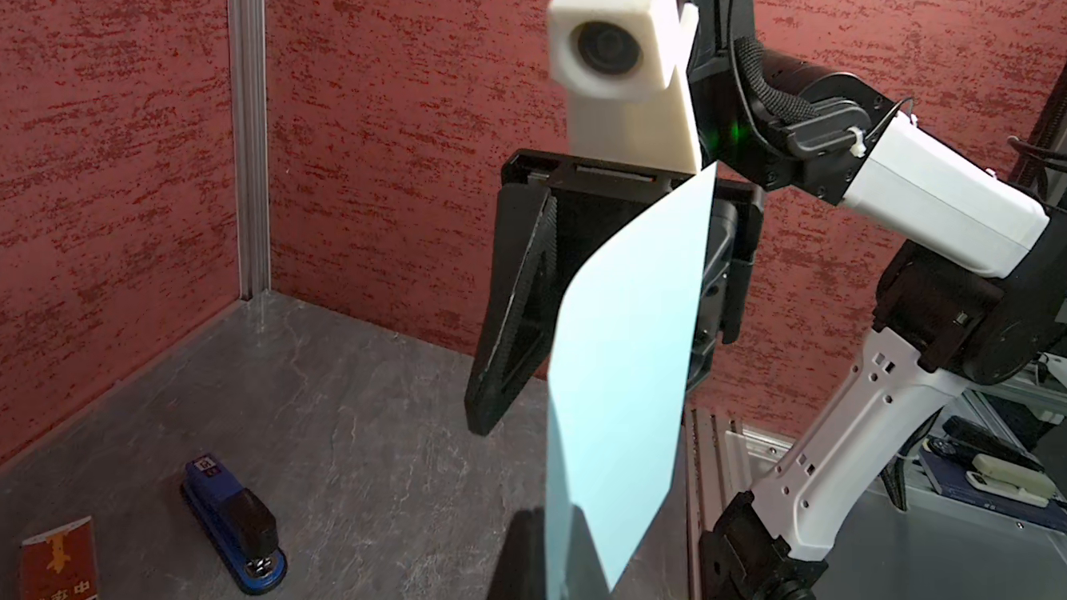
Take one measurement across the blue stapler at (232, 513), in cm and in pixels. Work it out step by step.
True size ~ 14.9 cm
Opposite edges: (198, 457), (276, 585)
Size in pixels = sqrt((276 - 198)**2 + (585 - 457)**2) = 150 px
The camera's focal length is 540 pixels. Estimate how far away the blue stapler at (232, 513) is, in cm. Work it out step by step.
Distance = focal length * true size / size in pixels = 540 * 14.9 / 150 = 53.6 cm
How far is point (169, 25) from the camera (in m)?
0.65
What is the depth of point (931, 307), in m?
0.40
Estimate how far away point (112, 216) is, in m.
0.64
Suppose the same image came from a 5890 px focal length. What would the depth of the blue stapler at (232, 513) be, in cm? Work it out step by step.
Distance = focal length * true size / size in pixels = 5890 * 14.9 / 150 = 585.1 cm
